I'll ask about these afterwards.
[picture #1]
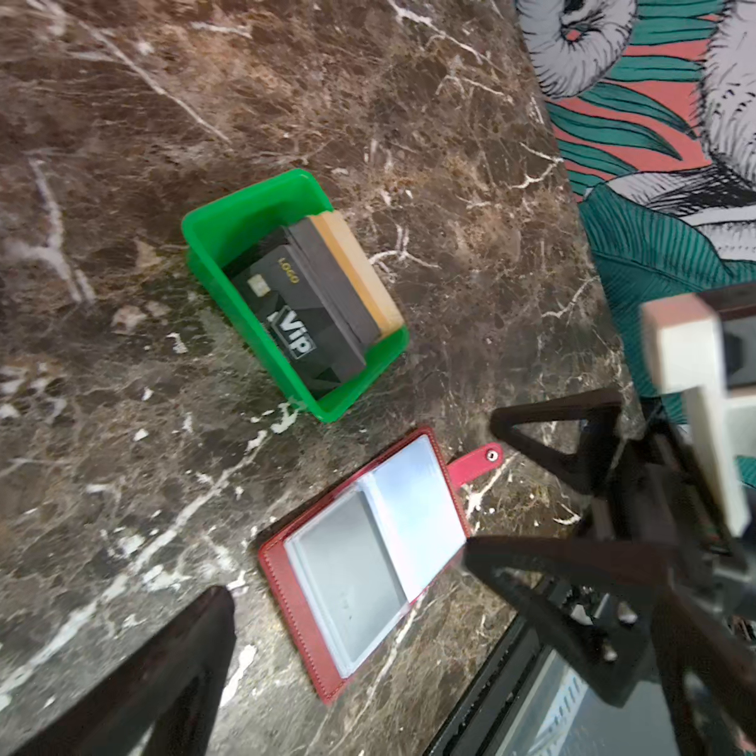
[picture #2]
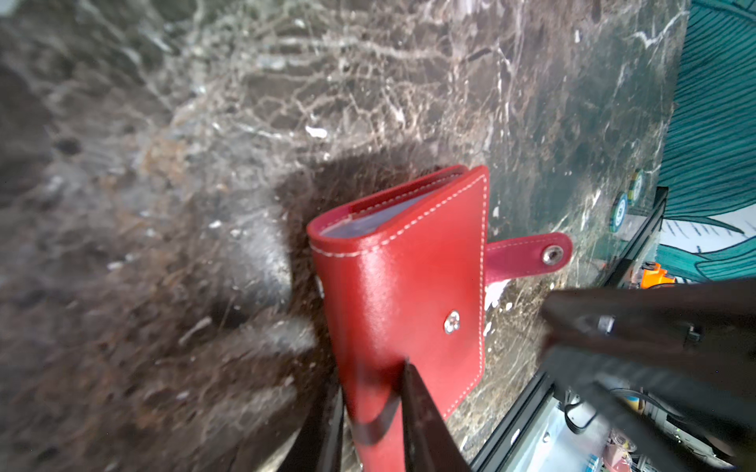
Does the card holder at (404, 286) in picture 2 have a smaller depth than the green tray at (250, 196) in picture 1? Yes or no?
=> Yes.
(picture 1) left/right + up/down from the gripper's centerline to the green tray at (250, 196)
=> Left: 10.6 centimetres, up: 5.9 centimetres.
